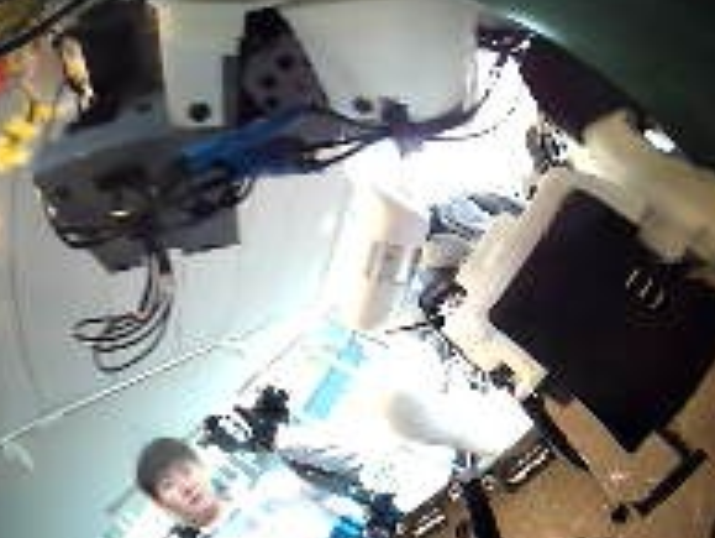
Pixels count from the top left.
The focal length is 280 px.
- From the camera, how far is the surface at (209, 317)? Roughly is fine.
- 186cm
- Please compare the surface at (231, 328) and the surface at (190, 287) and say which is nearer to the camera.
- the surface at (190, 287)
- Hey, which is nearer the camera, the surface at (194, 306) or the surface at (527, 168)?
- the surface at (194, 306)
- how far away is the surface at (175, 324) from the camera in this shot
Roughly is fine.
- 162cm
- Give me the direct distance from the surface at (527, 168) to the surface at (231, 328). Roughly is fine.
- 466cm
